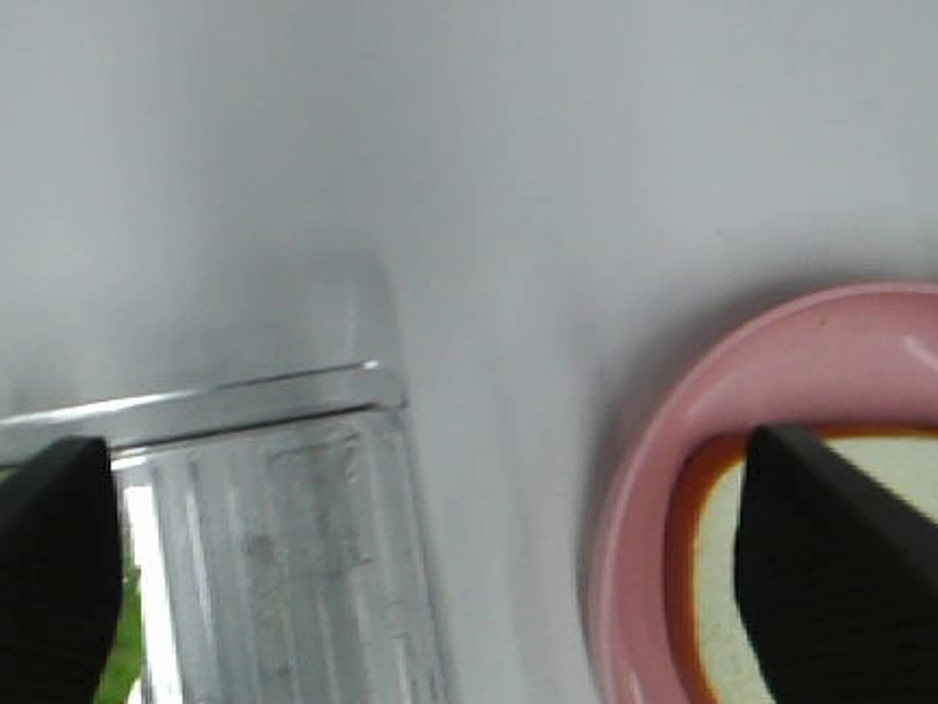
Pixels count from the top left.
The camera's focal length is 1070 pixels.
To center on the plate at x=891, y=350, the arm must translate right.
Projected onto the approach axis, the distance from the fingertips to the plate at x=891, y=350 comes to 21.7 cm.
